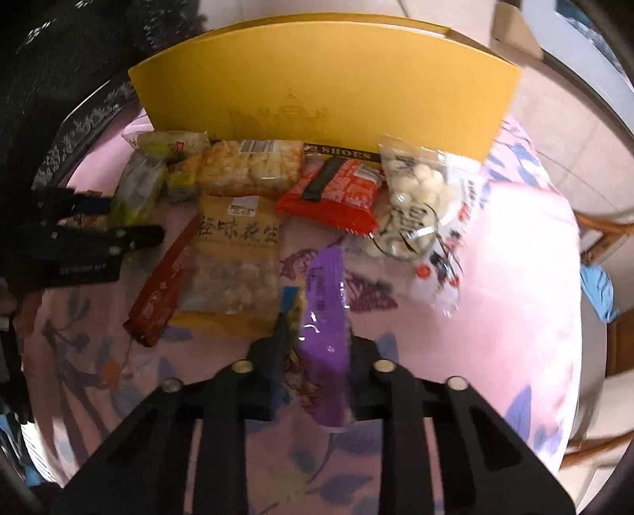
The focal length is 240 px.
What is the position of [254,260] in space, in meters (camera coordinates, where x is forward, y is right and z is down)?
(0.140, -0.035, 0.001)

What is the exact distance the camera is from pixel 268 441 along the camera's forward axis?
10.8 centimetres

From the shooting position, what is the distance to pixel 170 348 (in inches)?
5.36

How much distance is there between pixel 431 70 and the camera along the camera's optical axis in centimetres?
10.1

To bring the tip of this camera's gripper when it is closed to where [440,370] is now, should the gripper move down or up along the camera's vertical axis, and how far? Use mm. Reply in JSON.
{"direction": "down", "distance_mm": 30}

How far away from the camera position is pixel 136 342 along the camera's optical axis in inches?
5.40

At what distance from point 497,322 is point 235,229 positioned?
186mm

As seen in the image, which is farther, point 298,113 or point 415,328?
point 298,113

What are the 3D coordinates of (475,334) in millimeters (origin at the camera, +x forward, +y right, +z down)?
(127, 104, 49)

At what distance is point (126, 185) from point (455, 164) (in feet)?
0.824

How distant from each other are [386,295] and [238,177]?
0.127 m

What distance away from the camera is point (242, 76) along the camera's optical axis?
0.137 m

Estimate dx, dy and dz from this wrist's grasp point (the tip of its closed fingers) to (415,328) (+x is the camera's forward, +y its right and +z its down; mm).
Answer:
(5, 60, 5)

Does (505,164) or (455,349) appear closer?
(455,349)

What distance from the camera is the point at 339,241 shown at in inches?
6.54

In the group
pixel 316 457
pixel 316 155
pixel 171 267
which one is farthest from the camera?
pixel 316 155

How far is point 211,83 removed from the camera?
14.4cm

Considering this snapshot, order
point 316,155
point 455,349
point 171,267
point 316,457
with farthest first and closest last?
point 316,155
point 171,267
point 455,349
point 316,457

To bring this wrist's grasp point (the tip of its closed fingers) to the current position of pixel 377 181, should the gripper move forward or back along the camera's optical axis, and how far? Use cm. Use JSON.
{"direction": "forward", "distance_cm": 2.8}

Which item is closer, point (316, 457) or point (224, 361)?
point (316, 457)

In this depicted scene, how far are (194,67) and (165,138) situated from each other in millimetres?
83

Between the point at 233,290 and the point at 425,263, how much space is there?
113 millimetres

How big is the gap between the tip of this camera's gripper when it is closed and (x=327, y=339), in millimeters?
44

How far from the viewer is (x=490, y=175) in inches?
7.50

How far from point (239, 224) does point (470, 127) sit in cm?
17.1

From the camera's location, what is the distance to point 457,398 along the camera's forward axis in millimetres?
57

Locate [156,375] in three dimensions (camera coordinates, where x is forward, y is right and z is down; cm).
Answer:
(12.7, -10.8, 8.0)
